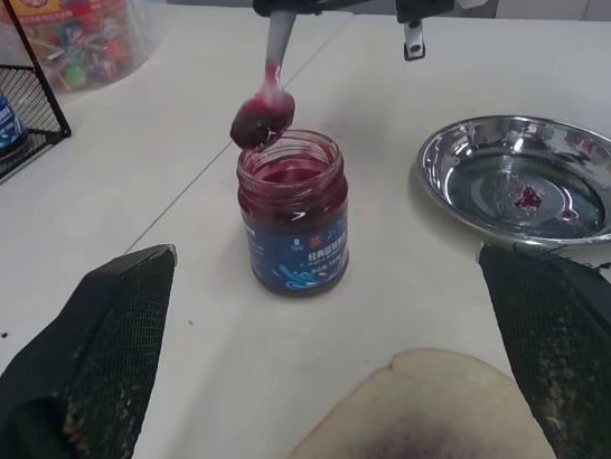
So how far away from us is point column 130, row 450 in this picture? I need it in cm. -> 7.2 cm
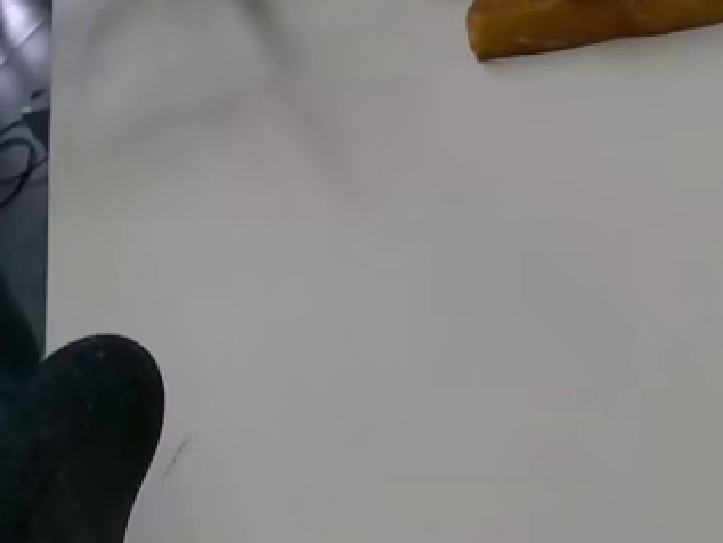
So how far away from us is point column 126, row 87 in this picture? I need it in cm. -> 39.3 cm
